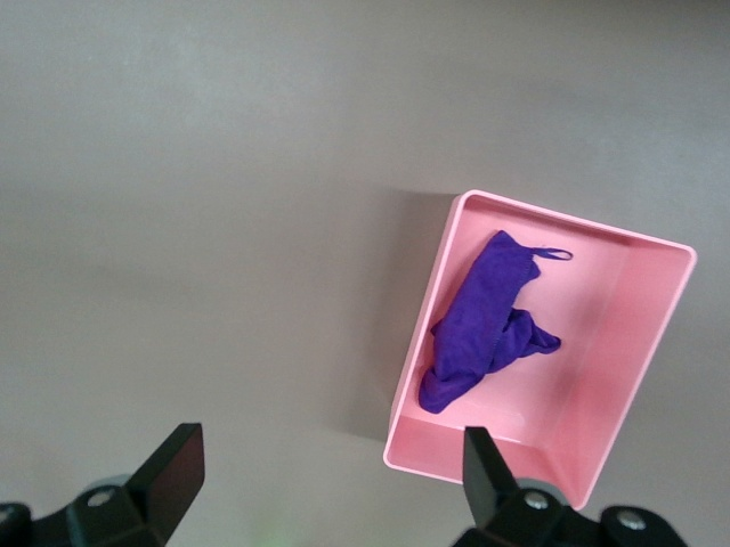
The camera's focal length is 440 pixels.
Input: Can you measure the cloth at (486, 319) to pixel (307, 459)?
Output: Close to 32.3 cm.
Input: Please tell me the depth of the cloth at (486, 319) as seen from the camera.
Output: That's 51.6 cm.
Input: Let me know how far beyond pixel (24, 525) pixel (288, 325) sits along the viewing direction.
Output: About 47.1 cm.
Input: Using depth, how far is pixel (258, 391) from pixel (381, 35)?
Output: Around 46.6 cm, point to point.
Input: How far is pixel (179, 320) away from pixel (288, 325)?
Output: My estimate is 14.4 cm.
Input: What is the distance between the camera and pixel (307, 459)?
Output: Estimated at 62.0 cm.
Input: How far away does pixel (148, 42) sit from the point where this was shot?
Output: About 49.6 cm from the camera.
